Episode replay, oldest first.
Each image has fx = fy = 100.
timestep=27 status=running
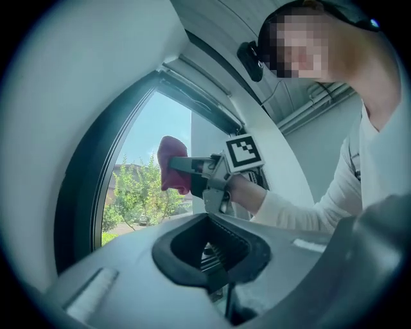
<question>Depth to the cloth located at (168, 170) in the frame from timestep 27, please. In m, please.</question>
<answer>0.205</answer>
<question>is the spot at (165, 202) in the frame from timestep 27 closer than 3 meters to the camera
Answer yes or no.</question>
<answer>Yes.</answer>
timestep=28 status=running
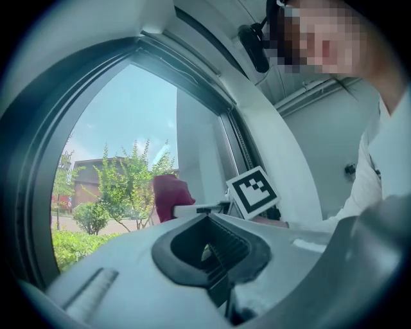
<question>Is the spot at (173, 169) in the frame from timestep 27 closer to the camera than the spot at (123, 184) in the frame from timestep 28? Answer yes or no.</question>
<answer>Yes.</answer>
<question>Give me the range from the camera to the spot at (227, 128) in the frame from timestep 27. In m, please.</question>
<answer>0.762</answer>
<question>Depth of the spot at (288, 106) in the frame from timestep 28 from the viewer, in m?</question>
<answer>1.374</answer>
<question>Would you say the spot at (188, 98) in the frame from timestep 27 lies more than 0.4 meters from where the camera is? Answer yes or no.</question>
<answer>Yes.</answer>
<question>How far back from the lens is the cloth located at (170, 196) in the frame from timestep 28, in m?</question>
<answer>0.188</answer>
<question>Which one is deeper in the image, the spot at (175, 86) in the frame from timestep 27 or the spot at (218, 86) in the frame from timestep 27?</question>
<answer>spot at (218, 86) in the frame from timestep 27</answer>
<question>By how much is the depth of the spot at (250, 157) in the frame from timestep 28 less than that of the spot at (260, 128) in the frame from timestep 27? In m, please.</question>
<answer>0.155</answer>
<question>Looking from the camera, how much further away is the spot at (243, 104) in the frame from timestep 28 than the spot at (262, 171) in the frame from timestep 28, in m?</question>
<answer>0.505</answer>
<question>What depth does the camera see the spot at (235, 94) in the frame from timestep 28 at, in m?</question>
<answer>0.710</answer>
